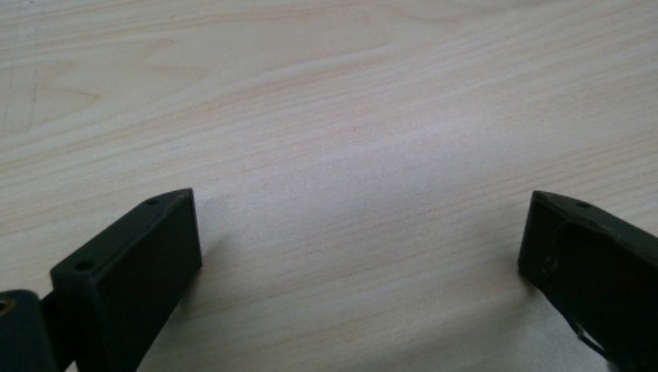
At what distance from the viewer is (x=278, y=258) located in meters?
0.101

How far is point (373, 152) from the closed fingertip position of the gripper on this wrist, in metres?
0.020

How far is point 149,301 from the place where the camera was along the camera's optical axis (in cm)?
6.8

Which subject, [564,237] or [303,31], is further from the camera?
[303,31]

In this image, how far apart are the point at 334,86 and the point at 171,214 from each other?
0.079 m

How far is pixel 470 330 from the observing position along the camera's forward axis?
9.3 cm

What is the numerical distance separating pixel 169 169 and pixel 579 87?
0.504ft

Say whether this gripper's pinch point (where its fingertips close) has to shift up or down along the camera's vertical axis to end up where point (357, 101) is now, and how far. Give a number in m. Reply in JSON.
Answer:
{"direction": "up", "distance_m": 0.039}

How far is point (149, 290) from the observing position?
0.224 ft

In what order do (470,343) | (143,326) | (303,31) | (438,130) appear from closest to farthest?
(143,326), (470,343), (438,130), (303,31)

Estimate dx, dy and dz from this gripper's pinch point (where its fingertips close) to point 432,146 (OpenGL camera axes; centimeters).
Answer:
(2.6, 2.1, -0.3)

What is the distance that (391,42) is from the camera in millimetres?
139

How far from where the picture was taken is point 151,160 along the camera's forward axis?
0.115m

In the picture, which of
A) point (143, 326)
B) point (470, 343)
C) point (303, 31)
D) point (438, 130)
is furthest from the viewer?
point (303, 31)

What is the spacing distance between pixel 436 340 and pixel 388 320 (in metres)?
0.014

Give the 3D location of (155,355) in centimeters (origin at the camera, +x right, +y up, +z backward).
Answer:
(-4.7, -4.6, -9.0)

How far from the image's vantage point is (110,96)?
0.128 meters

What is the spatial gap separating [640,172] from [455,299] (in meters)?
0.079

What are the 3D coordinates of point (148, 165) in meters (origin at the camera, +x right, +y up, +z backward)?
(-0.062, 0.007, -0.114)

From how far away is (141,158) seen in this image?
0.379 feet

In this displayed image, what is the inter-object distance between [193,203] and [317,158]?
0.148 ft

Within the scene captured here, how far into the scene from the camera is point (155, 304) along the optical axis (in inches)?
2.77

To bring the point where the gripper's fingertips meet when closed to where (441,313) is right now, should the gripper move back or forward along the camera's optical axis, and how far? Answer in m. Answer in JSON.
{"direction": "back", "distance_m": 0.019}

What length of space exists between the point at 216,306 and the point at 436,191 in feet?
0.249

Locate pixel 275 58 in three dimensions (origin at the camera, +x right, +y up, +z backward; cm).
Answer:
(-2.2, 5.2, -13.5)

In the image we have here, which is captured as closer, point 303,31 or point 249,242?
point 249,242

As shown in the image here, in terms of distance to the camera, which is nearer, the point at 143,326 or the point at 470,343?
the point at 143,326
